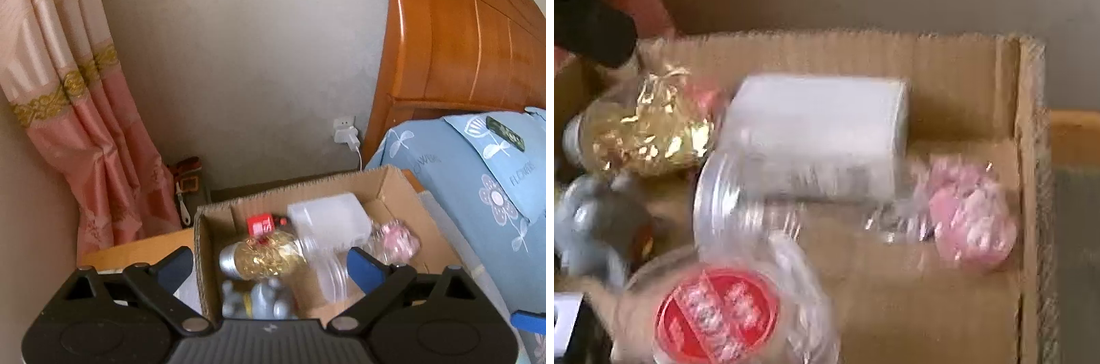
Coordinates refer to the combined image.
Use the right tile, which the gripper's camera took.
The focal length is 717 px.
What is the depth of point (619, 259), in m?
0.30
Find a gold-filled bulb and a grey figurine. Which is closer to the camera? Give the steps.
Gold-filled bulb: at (647, 126), depth ≈ 32.9 cm
Grey figurine: at (583, 213), depth ≈ 29.2 cm
Comparison: 29.2 < 32.9
Closer to the camera: grey figurine
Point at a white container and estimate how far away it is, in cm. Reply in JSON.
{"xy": [816, 137], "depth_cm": 32.8}
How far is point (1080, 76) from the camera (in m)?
0.90
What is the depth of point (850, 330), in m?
0.29
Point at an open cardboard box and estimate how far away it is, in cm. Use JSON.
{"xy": [1032, 198], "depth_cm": 25.7}
